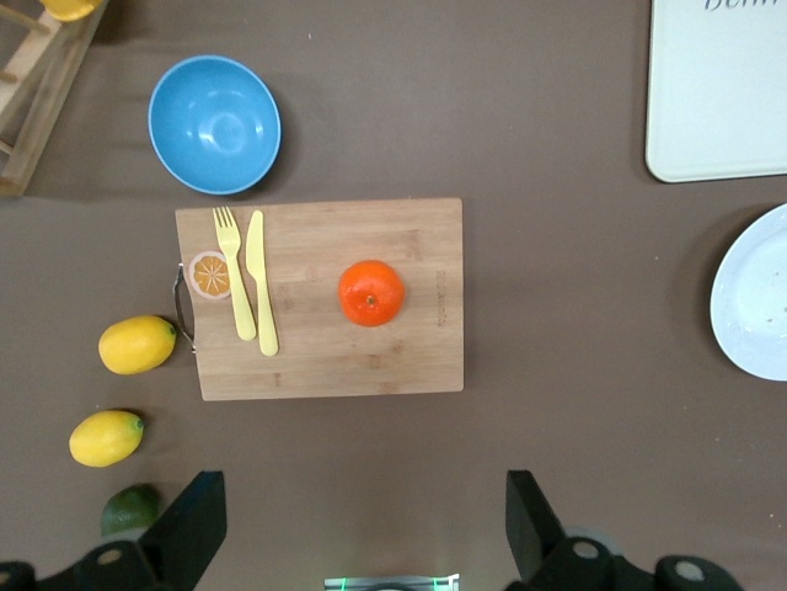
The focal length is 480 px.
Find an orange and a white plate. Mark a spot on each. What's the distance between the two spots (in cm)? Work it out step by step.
Orange: pixel (373, 289), depth: about 51.1 cm
White plate: pixel (750, 286), depth: about 58.3 cm
Offset in the image plane: about 46.3 cm
Depth offset = 58.3 - 51.1 = 7.2 cm
Straight-line distance = sqrt(offset in the image plane^2 + depth offset^2) = sqrt(46.3^2 + 7.2^2) = 46.9 cm
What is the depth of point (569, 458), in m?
0.639
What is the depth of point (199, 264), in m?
0.554
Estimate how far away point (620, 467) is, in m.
0.643
